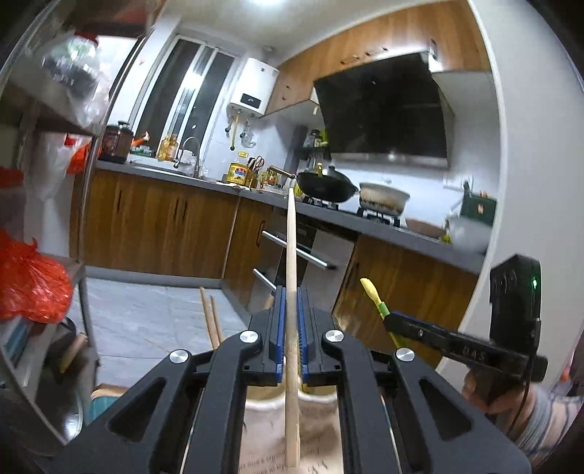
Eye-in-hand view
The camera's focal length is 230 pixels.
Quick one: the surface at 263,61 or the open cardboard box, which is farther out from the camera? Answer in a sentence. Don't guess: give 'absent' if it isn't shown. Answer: absent
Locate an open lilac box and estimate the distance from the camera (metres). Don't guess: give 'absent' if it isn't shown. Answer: absent
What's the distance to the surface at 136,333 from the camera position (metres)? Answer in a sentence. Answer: The camera is 0.867 meters from the surface at 136,333.
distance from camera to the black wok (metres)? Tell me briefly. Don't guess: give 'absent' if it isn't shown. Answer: Roughly 1.162 meters from the viewpoint.
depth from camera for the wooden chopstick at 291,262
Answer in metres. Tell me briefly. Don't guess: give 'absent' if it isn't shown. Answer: Maybe 0.147 meters.
